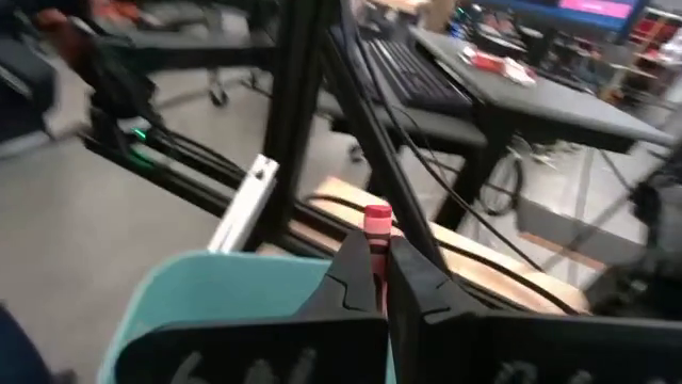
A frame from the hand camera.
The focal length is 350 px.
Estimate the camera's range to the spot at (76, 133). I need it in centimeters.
Approx. 171.0 cm.
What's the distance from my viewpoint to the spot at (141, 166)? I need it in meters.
Approx. 0.411 m.
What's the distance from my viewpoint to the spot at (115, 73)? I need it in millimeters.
Approx. 363 mm.
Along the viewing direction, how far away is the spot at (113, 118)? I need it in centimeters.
Approx. 40.1 cm.
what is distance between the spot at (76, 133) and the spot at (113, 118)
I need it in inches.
Approx. 67.3 in.
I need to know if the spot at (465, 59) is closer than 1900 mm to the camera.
Yes.
